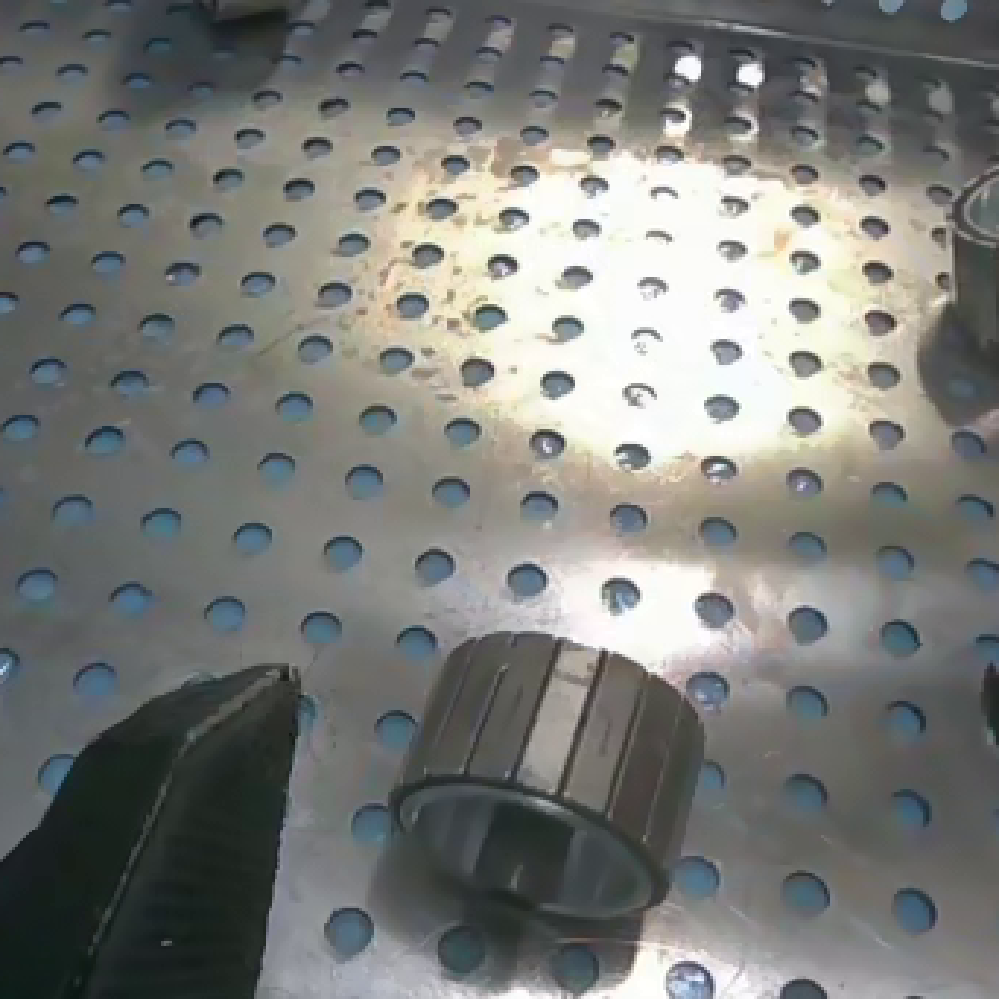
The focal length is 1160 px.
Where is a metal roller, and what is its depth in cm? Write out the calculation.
Location: (544, 787)
Opposite edges: (418, 729), (684, 818)
Apparent size = sqrt((684 - 418)**2 + (818 - 729)**2) = 280 px
Real size ~ 3.3 cm
Depth = focal length * real size / apparent size = 1160 * 3.3 / 280 = 13.7 cm
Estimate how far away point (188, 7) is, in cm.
26.4
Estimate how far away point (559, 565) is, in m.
0.18
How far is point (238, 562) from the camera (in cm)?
17.5
